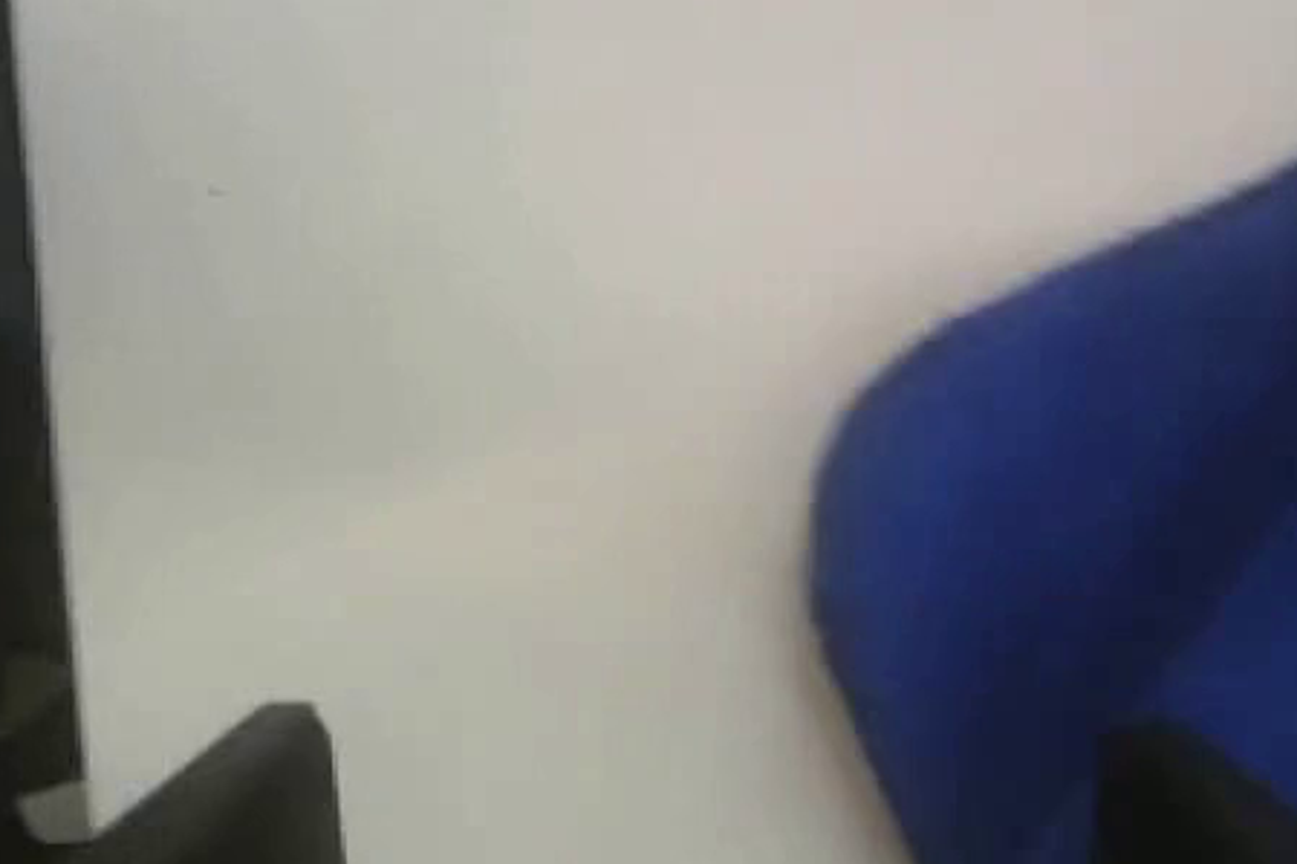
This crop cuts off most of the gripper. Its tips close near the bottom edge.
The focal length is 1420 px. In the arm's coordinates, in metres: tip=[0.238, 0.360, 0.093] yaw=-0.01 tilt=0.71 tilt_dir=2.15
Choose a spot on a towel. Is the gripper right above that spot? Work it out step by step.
Towel: at (1295, 475)
Spot straight below the gripper: (952, 798)
Gap right in the picture ~ 0.045 m
Gap up in the picture ~ 0.041 m
Picture right, in the arm's axes = (cos(yaw), sin(yaw)) = (cos(-0.01), sin(-0.01)) = (1.000, -0.010)
Picture up, in the arm's axes = (-sin(yaw), cos(yaw)) = (0.010, 1.000)
Move = gap right * picture right + gap up * picture up = 0.045 * (1.000, -0.010) + 0.041 * (0.010, 1.000) = (0.045, 0.041) m
Target = tip + move = (0.238, 0.360) + (0.045, 0.041) = (0.283, 0.401) m
Distance to move = sqrt(0.045**2 + 0.041**2) = 0.061 m
Lined up (within 0.02 m)? 0.061 >= 0.02, so no
